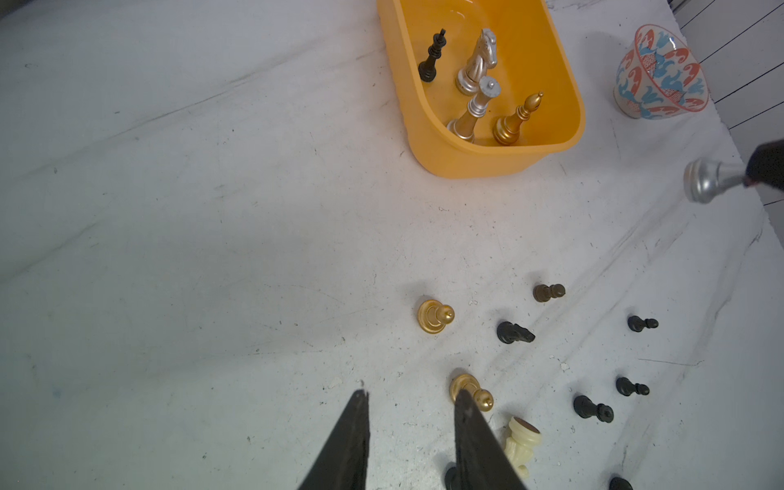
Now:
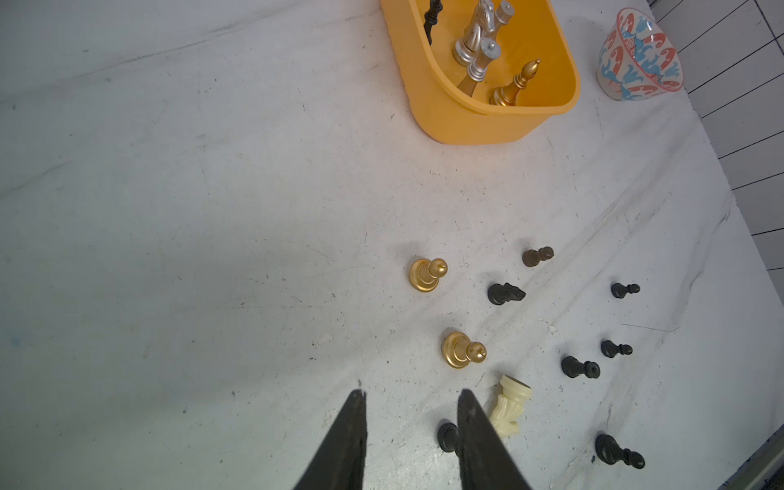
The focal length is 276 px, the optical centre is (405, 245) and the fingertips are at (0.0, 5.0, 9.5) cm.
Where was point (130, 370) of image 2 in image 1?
[155, 417]
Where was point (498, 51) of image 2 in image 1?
[497, 90]
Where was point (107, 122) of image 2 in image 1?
[136, 179]
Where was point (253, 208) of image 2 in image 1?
[268, 255]
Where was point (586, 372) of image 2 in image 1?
[598, 415]
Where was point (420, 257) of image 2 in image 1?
[429, 297]
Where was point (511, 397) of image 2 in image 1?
[520, 442]
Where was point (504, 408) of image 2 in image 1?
[512, 452]
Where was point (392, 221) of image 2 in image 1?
[401, 260]
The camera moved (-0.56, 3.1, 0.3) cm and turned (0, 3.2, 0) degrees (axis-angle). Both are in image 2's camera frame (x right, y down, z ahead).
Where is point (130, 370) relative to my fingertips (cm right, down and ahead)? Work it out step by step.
Same point in image 1: (155, 417)
Lens distortion: small
Without the rotation = (155, 417) rotated by (0, -3.2, 0) degrees = (125, 426)
Parallax in y = 426 - 370 = 56 px
Pixels from centre = 426 - 245 = 181 px
Depth = (focal length × move down - pixels from centre × move ahead) / parallax = (276 × 3.1 - 181 × 0.3) / 56 = (855.6 - 54.3) / 56 = 801.3 / 56 = 14.3 cm
Right of the camera ≈ -14.3 cm
Down from the camera ≈ 6.0 cm
From the fingertips = (right, down, depth) - fingertips = (-14.3, 6.0, 14.3) - (0.0, 5.0, 9.5) = (-14.3, 1.0, 4.8) cm
Between the fingers? no
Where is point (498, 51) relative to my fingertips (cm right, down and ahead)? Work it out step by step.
Same point in image 1: (497, 90)
Lens distortion: small
Without the rotation = (497, 90) rotated by (0, -3.2, 0) degrees = (480, 93)
Parallax in y = 93 - 51 = 42 px
Pixels from centre = 93 - 245 = -152 px
Depth = (focal length × move down - pixels from centre × move ahead) / parallax = (276 × 3.1 - (-152) × 0.3) / 42 = (855.6 - (-45.6)) / 42 = 901.2 / 42 = 21.5 cm
Right of the camera ≈ 7.2 cm
Down from the camera ≈ -14.2 cm
From the fingertips = (right, down, depth) - fingertips = (7.2, -14.2, 21.5) - (0.0, 5.0, 9.5) = (7.2, -19.2, 12.0) cm
Between the fingers? no
